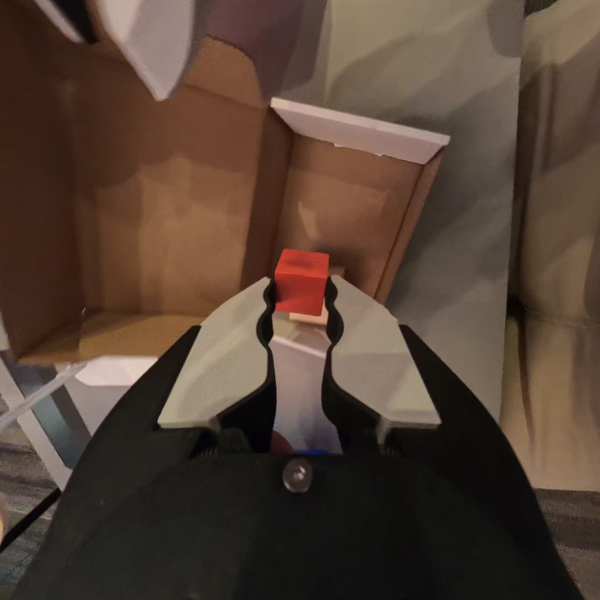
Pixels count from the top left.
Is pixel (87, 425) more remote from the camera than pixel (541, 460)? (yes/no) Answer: Yes.
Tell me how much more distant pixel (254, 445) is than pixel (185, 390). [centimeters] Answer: 14.3 cm.
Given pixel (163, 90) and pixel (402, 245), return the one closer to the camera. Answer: Pixel (163, 90).
